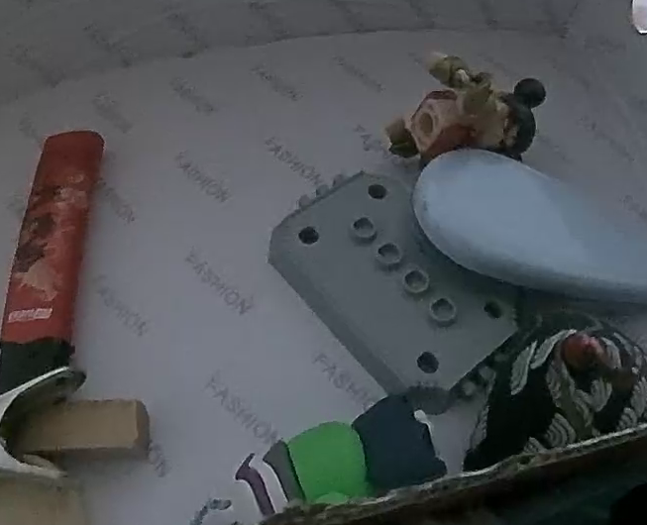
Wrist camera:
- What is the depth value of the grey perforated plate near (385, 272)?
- 15.2 cm.
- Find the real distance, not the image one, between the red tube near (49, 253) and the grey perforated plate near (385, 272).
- 8.8 cm.
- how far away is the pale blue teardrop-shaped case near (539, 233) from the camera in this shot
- 14.5 cm.
